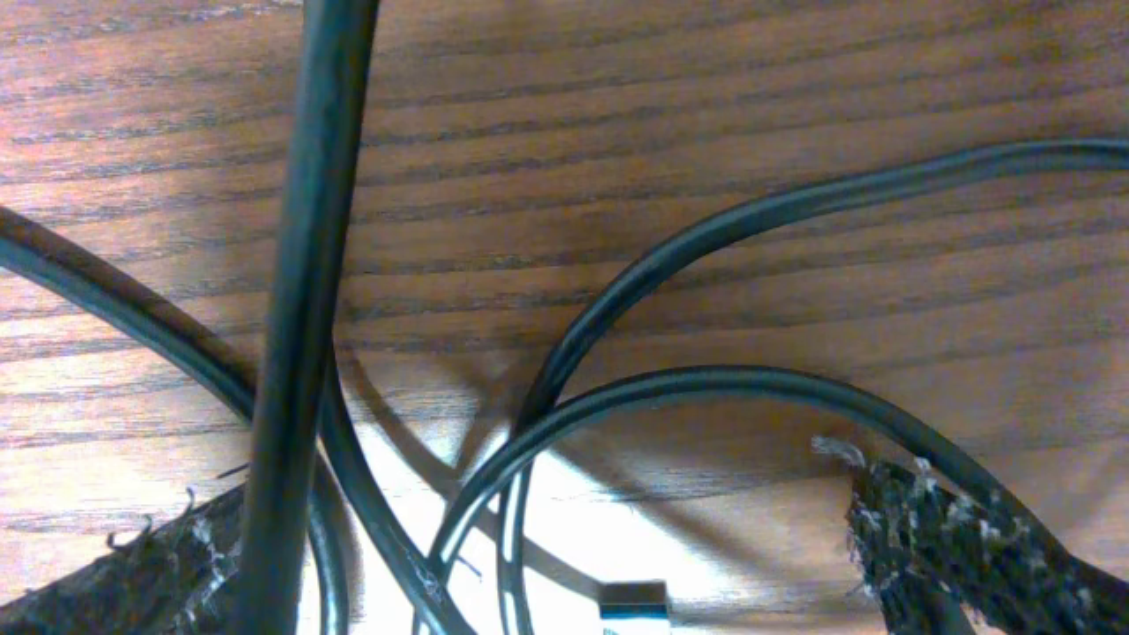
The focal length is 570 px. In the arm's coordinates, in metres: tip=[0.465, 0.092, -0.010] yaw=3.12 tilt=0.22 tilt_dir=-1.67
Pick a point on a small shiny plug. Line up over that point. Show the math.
Small shiny plug: pixel (637, 607)
Where the gripper would land: (557, 516)
Gap right in the picture: about 0.014 m
Gap up in the picture: about -0.018 m
Picture right, in the arm's axes = (cos(yaw), sin(yaw)) = (cos(3.12), sin(3.12)) = (-1.000, 0.022)
Picture up, in the arm's axes = (-sin(yaw), cos(yaw)) = (-0.022, -1.000)
Move = gap right * picture right + gap up * picture up = 0.014 * (-1.000, 0.022) + (-0.018) * (-0.022, -1.000) = (-0.014, 0.018) m
Target = tip + move = (0.465, 0.092) + (-0.014, 0.018) = (0.451, 0.110) m
Length of the move = sqrt((-0.014)^2 + 0.018^2) = 0.023 m
Lined up before moving (within 0.02 m)? 0.023 >= 0.02, so no
